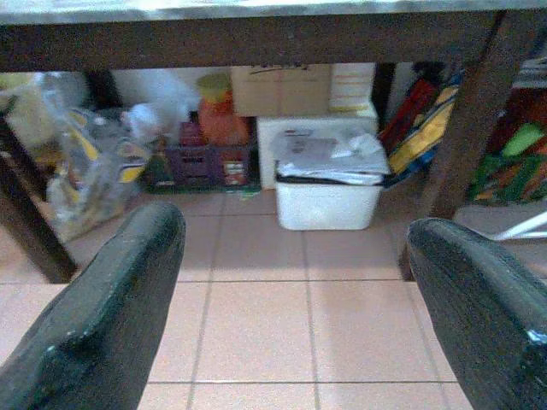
Question: is the white bin at x=330, y=191 closer than 0.4m to the camera
If it isn't there, say "N/A".
Answer: No.

